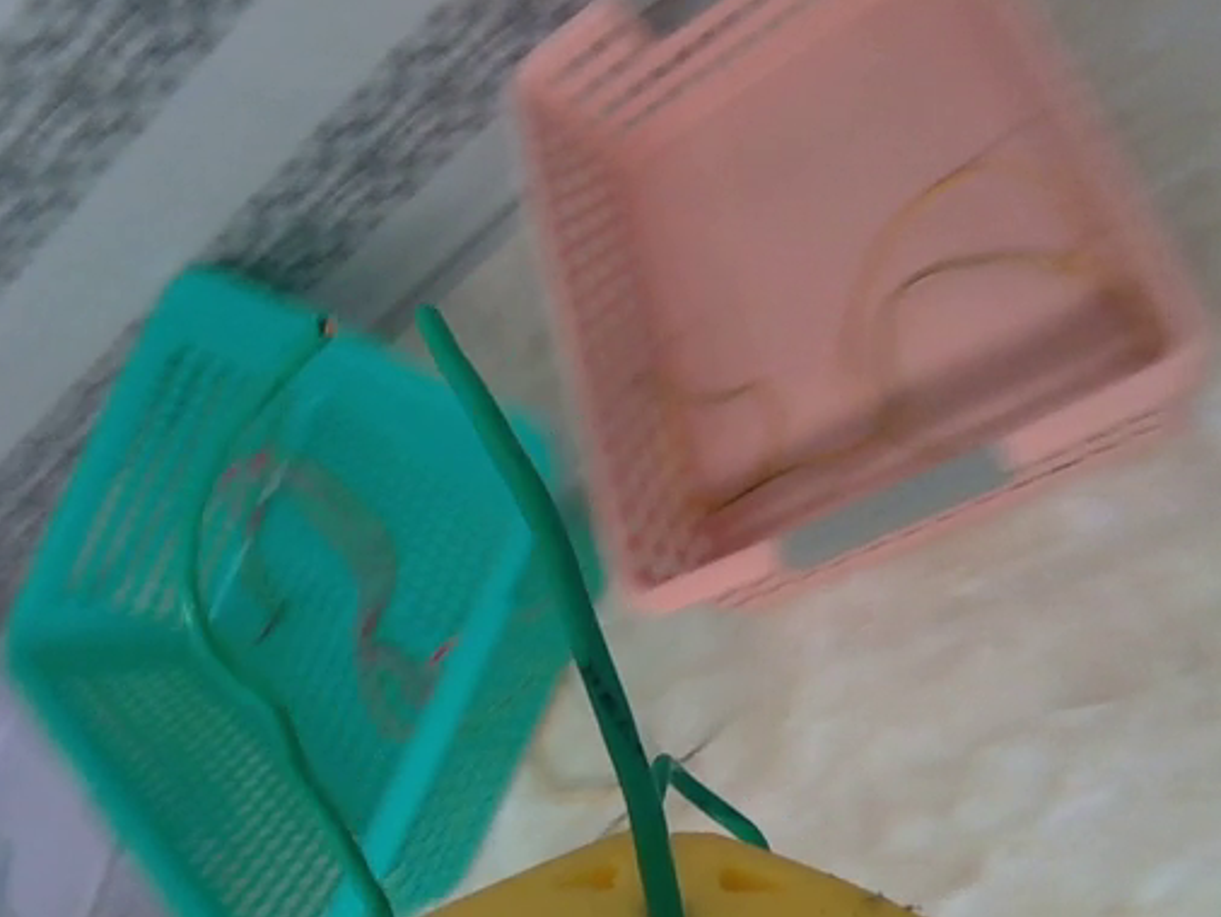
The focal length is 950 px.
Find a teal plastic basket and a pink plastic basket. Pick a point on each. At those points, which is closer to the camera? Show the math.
Teal plastic basket: at (138, 732), depth ≈ 51.1 cm
Pink plastic basket: at (597, 322), depth ≈ 42.5 cm
Compare the depths: 42.5 < 51.1
Closer to the camera: pink plastic basket
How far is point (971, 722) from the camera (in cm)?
35.5
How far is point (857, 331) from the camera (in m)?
0.419
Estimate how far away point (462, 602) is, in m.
0.503
